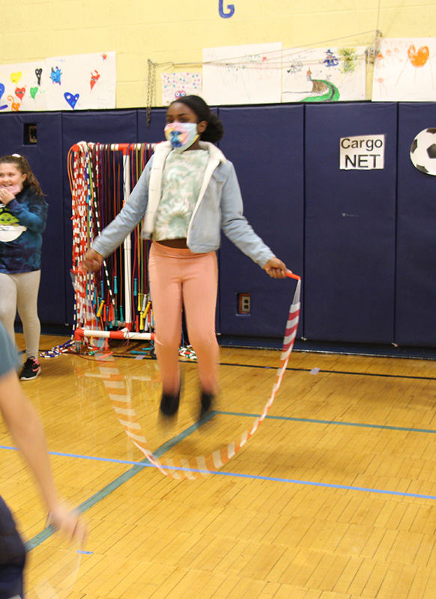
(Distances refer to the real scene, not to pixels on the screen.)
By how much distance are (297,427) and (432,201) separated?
2.36 m

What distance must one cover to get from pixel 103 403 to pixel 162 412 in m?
1.15

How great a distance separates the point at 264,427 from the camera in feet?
12.2

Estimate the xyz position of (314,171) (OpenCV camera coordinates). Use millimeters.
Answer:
(764, -1014, 5426)

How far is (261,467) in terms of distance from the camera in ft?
10.4

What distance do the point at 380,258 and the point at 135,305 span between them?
201 centimetres

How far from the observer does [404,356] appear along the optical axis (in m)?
5.42

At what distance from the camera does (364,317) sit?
17.9 ft

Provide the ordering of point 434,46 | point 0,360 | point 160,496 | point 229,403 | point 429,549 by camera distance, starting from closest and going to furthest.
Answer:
1. point 0,360
2. point 429,549
3. point 160,496
4. point 229,403
5. point 434,46

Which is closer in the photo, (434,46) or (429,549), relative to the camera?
(429,549)

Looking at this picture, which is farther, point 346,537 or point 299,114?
point 299,114

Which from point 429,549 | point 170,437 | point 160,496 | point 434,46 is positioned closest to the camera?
point 429,549

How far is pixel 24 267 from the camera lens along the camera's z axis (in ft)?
14.7

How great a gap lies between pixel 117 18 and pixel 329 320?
3140 millimetres

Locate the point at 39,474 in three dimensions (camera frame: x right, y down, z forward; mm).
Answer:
(-323, 316, 1234)

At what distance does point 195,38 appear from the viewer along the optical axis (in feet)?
18.6

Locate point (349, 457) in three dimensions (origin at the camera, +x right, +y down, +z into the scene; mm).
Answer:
(631, 757, 3281)

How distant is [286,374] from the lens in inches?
194

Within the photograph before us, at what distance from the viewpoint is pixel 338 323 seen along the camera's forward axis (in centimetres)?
550

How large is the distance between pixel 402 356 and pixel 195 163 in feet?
10.0

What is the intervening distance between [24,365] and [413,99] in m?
3.49

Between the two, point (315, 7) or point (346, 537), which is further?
point (315, 7)

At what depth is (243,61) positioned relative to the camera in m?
5.54
